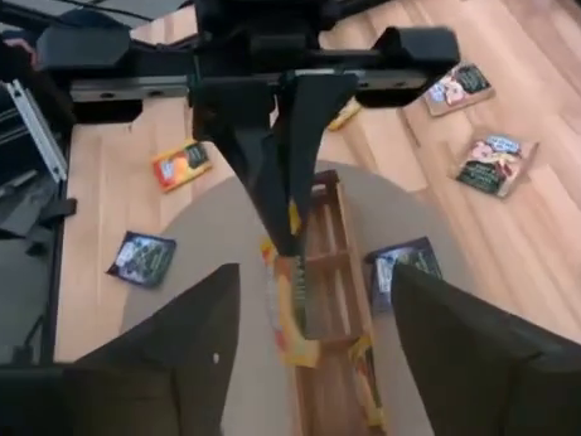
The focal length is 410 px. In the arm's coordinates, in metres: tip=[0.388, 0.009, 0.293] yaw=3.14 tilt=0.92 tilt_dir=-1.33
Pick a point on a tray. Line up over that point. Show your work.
Tray: at (330, 255)
Spot straight below the gripper: (395, 395)
Error right in the picture ≈ -0.041 m
Error up in the picture ≈ 0.118 m
Picture right, in the arm's axes = (cos(yaw), sin(yaw)) = (cos(3.14), sin(3.14)) = (-1.000, 0.002)
Picture up, in the arm's axes = (-sin(yaw), cos(yaw)) = (-0.002, -1.000)
Move = error right × picture right + error up × picture up = -0.041 × (-1.000, 0.002) + 0.118 × (-0.002, -1.000) = (0.041, -0.118) m
Goal = tip + move = (0.388, 0.009) + (0.041, -0.118) = (0.429, -0.109) m
Length of the move = √(0.041² + (-0.118)²) = 0.125 m
Lined up before moving (within 0.02 m)? 0.125 ≥ 0.02, so no
